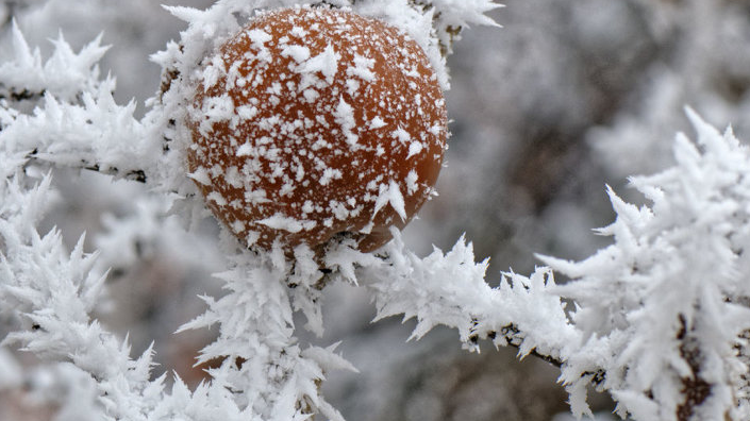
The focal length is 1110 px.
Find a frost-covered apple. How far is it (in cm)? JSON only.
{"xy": [315, 130], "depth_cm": 16.3}
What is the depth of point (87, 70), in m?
0.202
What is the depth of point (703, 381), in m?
0.151
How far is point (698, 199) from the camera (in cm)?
14.8
